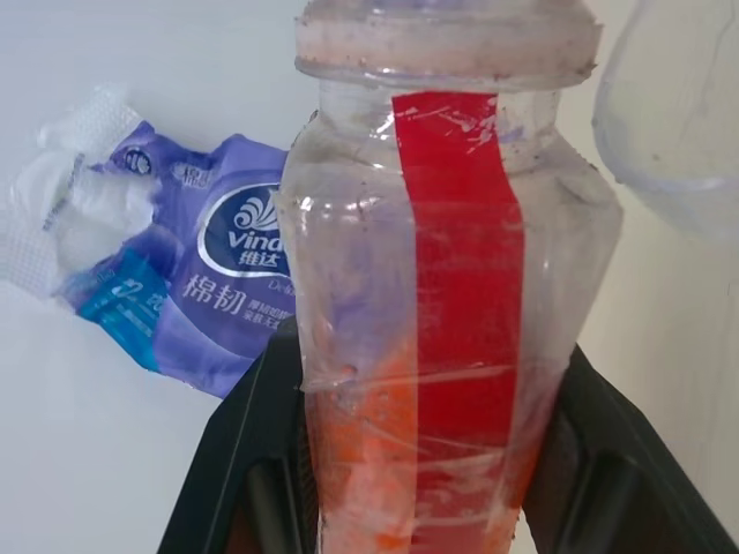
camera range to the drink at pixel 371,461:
6.3cm
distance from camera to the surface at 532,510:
6.8cm
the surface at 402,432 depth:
6.0cm
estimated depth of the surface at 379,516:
6.7cm
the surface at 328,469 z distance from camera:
6.6cm
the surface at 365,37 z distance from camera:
5.7cm
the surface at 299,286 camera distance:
6.0cm
